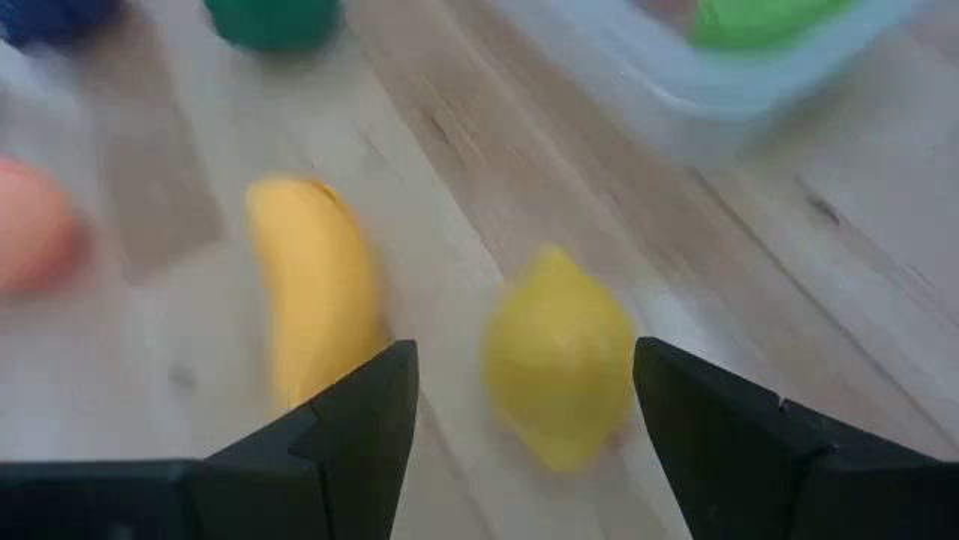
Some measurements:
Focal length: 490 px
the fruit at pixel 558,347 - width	4 cm.
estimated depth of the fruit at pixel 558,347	12 cm.
